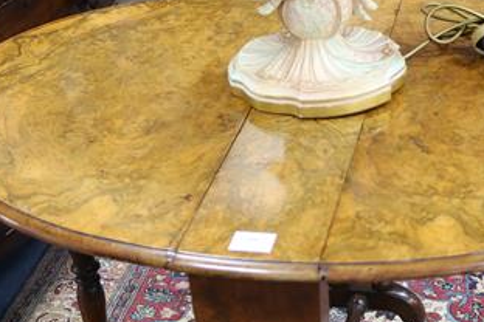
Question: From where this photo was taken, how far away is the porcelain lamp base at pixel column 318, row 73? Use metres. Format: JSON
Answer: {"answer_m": 2.32}

